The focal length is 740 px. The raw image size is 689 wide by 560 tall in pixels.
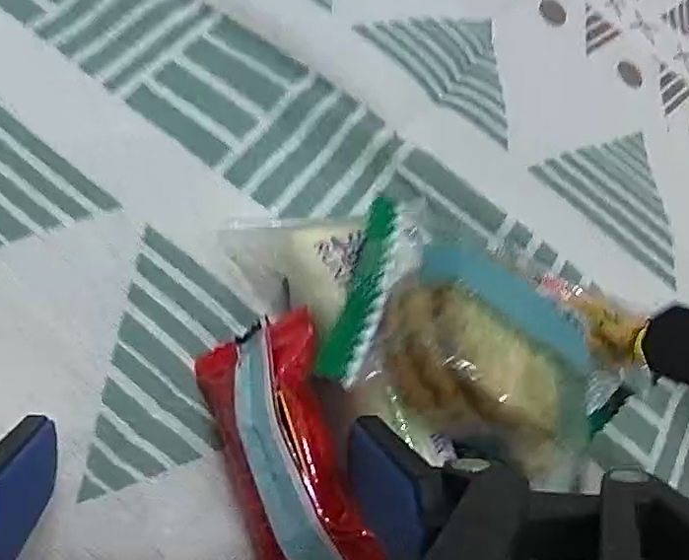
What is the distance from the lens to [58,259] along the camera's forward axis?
0.607ft

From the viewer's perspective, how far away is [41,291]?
0.18m

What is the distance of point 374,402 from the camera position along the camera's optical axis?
156 millimetres

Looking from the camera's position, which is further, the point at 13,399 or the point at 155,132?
the point at 155,132

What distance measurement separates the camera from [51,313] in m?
0.18

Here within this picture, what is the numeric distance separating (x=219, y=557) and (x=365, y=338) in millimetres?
61

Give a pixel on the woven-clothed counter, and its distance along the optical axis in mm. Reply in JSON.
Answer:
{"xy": [16, 13], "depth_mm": 217}

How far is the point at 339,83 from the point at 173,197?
0.247ft

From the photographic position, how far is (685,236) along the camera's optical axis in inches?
10.76

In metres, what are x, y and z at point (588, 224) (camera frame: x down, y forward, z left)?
(-0.019, 0.256, -0.089)

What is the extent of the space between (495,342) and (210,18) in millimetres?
155

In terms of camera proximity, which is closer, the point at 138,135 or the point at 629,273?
the point at 138,135

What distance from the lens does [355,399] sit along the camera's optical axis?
156mm

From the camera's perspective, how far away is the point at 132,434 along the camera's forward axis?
0.17m

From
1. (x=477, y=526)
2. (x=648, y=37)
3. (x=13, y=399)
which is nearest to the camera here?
(x=477, y=526)

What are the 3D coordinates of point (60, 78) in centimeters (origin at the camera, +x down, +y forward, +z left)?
(-6.4, 21.2, 8.8)

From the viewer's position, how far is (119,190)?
7.94 inches
